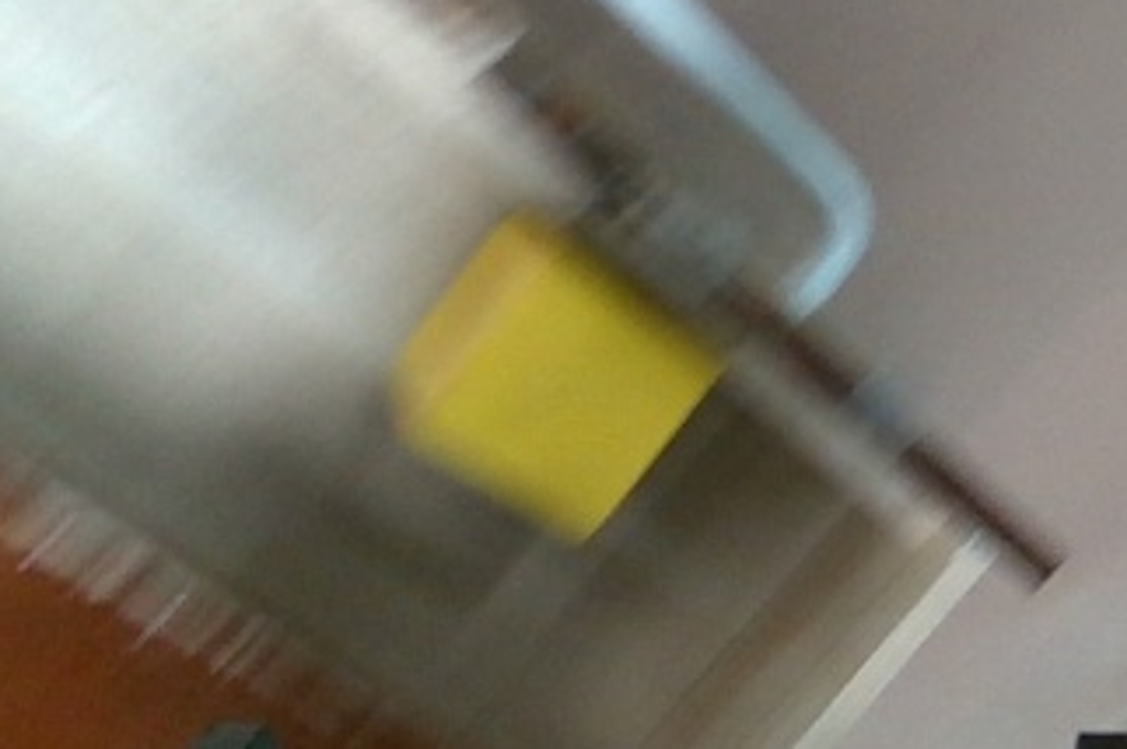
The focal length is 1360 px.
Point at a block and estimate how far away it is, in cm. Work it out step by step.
Pixel: (558, 376)
Endpoints: (439, 301), (648, 466)
Apparent span = sqrt((648 - 439)^2 + (466 - 301)^2) = 266 px
Real span: about 6.7 cm
Distance from the camera = focal length * real span / apparent span = 1360 * 6.7 / 266 = 34.3 cm
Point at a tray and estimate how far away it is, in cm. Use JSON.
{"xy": [12, 120], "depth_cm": 31.1}
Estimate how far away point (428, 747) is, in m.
0.26
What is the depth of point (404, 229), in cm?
34.8
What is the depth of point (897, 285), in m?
0.52
